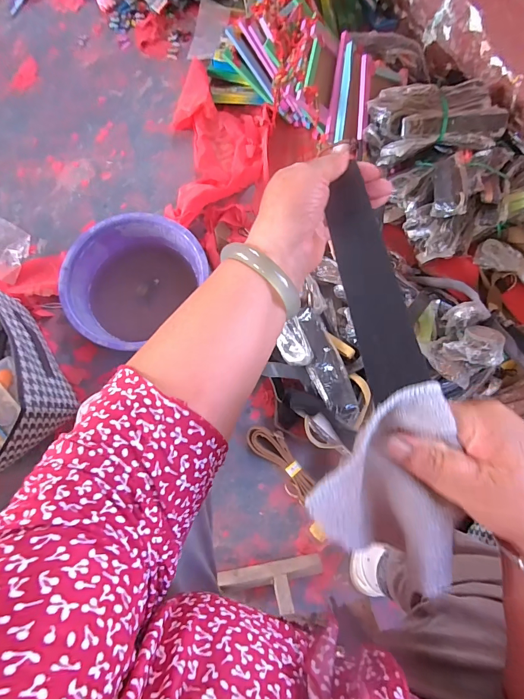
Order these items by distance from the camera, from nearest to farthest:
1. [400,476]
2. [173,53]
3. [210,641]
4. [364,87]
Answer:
1. [400,476]
2. [210,641]
3. [364,87]
4. [173,53]

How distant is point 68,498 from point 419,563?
201mm

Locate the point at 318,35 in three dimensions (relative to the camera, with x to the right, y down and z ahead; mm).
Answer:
(123, -681, 795)

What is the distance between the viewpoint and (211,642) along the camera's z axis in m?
0.225

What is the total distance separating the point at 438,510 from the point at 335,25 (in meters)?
1.259

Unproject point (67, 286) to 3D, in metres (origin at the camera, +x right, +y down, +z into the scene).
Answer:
(-0.391, -0.126, 0.737)

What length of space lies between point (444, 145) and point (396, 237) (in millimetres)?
235

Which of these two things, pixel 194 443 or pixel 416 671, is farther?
pixel 416 671

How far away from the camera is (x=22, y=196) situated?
900 mm

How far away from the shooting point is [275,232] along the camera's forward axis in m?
0.267

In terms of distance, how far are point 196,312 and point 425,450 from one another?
0.167 metres

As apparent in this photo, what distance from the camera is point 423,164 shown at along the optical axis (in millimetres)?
866

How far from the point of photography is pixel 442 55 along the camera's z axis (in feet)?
3.295

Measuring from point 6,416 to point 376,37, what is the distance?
116.2 centimetres

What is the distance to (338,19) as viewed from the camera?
39.62 inches

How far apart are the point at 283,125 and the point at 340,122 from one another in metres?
0.185

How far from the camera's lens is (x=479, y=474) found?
18.4 centimetres

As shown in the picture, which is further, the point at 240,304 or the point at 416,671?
the point at 416,671

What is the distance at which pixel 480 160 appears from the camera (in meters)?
0.812

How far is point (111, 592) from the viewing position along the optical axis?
17.6 cm

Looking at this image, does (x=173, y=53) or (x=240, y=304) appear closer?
(x=240, y=304)

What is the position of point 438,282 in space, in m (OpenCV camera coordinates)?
(0.386, -0.146, 0.804)

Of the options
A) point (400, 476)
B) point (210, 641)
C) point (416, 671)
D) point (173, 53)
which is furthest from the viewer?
point (173, 53)
